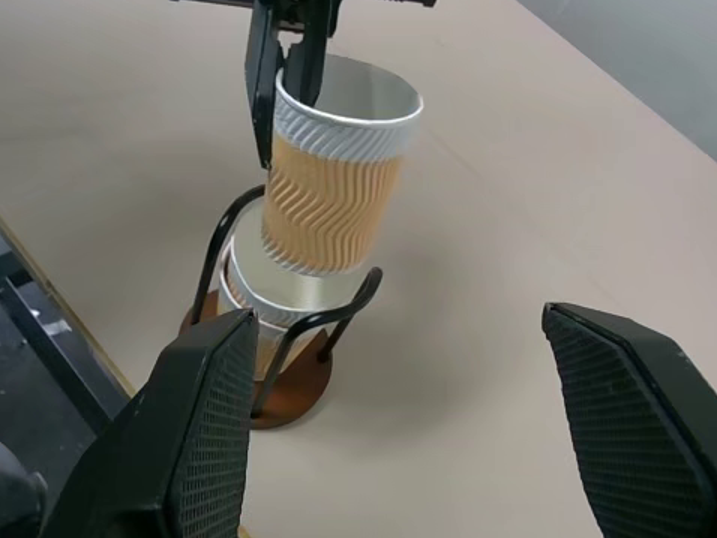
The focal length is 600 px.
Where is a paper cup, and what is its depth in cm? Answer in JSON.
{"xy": [329, 186], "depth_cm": 25.1}
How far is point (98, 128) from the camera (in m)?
0.471
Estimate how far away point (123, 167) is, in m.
0.455
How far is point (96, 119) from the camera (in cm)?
47.6
